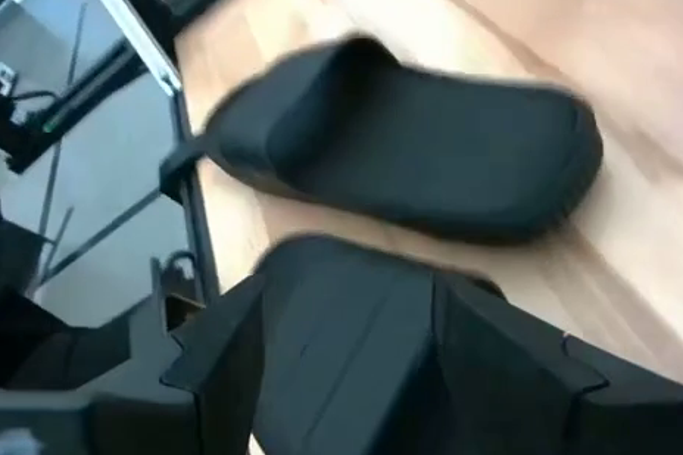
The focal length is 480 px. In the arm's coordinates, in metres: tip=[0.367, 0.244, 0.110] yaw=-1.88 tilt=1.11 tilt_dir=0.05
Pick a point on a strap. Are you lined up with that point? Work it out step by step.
Strap: at (177, 167)
Spot straight below the gripper: (498, 397)
Gap right in the image ≈ -0.206 m
Gap up in the image ≈ 0.207 m
Image right, in the arm's axes = (cos(yaw), sin(yaw)) = (cos(-1.88), sin(-1.88)) = (-0.304, -0.953)
Image up, in the arm's axes = (-sin(yaw), cos(yaw)) = (0.953, -0.304)
Move = gap right × image right + gap up × image up = -0.206 × (-0.304, -0.953) + 0.207 × (0.953, -0.304) = (0.260, 0.133) m
New position = tip + move = (0.367, 0.244) + (0.260, 0.133) = (0.627, 0.377) m
Length of the move = √(0.260² + 0.133²) = 0.292 m
Lined up (within 0.02 m)? 0.292 ≥ 0.02, so no
